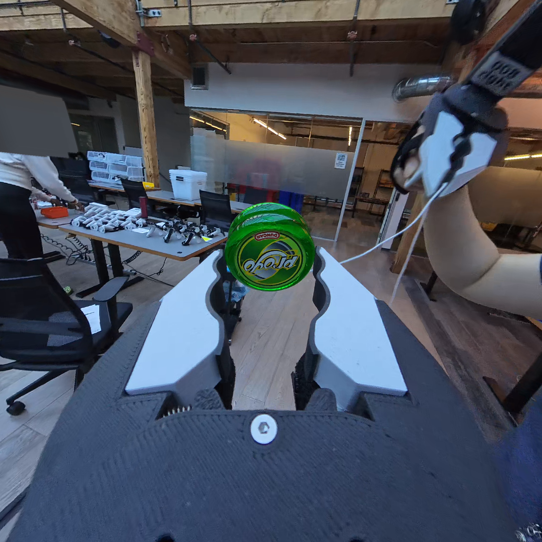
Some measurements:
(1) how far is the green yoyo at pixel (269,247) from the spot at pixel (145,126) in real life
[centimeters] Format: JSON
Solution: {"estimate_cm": 527.6}
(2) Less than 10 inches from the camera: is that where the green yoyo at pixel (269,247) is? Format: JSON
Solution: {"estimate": true}
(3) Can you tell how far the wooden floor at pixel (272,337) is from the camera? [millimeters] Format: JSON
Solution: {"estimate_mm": 2036}
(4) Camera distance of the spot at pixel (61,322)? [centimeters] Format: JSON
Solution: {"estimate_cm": 106.1}
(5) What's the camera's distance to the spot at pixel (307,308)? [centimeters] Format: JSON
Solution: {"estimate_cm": 251.3}
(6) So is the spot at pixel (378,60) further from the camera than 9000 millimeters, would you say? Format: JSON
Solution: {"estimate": false}
